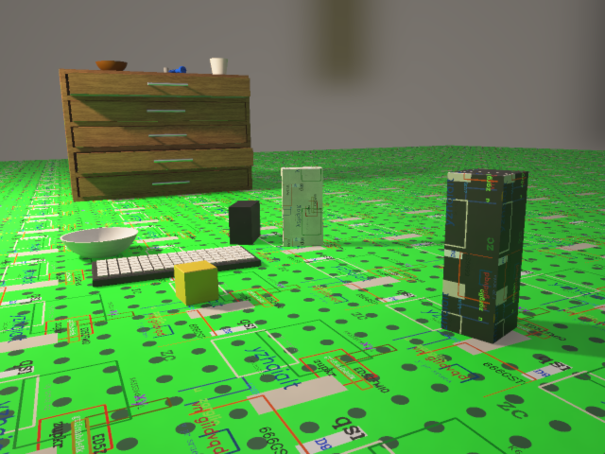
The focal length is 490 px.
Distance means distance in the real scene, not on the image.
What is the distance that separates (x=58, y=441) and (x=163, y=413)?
89 mm

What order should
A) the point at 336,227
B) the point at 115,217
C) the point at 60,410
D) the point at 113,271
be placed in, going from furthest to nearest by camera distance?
the point at 115,217
the point at 336,227
the point at 113,271
the point at 60,410

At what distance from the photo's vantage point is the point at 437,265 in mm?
943

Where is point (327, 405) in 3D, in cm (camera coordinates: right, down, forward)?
(2.4, 17.1, 47.2)

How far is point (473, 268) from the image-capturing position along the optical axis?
0.60 m

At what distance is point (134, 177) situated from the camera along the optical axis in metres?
1.93

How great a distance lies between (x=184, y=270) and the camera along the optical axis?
0.74 meters

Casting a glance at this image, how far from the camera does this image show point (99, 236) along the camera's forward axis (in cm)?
111.8

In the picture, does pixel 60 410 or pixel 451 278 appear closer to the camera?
pixel 60 410

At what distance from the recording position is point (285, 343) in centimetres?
60.9

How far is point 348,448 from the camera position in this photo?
0.41 m

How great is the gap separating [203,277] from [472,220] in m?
0.40

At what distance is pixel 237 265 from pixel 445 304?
42.8 cm

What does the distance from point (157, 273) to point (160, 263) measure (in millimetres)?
49

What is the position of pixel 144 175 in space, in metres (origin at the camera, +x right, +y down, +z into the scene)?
(-0.624, -0.203, 1.940)

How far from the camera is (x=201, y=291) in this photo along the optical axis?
0.75m

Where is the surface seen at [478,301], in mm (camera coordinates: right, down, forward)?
(216, 91, 603)

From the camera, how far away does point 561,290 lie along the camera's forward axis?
0.79 m

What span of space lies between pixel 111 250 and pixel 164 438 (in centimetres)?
66.3

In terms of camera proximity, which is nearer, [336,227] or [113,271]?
[113,271]

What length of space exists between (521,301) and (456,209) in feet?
0.78

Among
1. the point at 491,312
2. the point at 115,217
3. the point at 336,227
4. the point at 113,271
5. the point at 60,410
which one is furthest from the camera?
the point at 115,217
